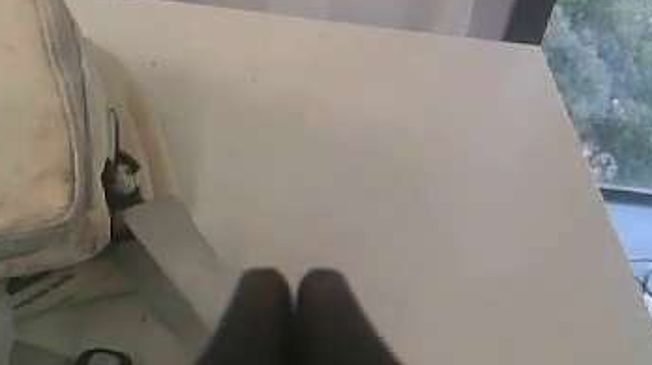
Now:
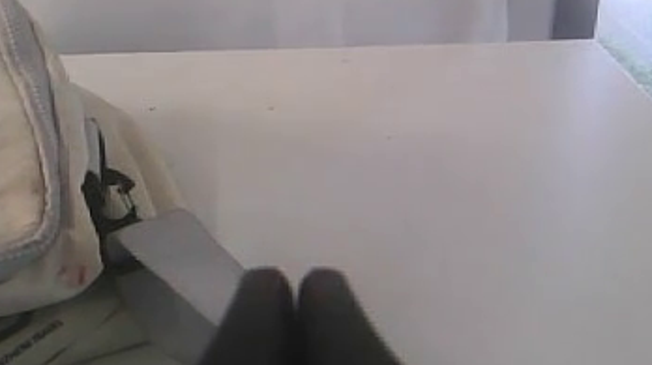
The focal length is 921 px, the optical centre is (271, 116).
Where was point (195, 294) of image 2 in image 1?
[180, 276]
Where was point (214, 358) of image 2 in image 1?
on the gripper
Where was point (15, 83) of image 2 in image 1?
[57, 81]
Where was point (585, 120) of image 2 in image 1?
[513, 129]
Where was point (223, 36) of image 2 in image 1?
out of view
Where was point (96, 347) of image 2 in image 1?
[97, 292]
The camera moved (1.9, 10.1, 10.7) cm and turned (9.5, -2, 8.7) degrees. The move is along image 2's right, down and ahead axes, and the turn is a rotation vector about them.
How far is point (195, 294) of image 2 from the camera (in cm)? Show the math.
Match in image 1: (180, 276)
Lens distortion: small
With the camera's turn undone = (180, 276) rotated by (-9.5, 2, -8.7) degrees = (247, 449)
Parallax in y = 449 - 294 = 155 px
Pixels from centre = 449 - 116 = 333 px
Depth = (focal length * move down - pixels from centre * move ahead) / parallax = (921 * 10.1 - 333 * 10.7) / 155 = (9302.1 - 3563.1) / 155 = 5739 / 155 = 37.0 cm
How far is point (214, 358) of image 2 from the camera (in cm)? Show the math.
Match in image 1: it moves with the camera, so can't triangulate
Depth by eye ~ 9.4 cm
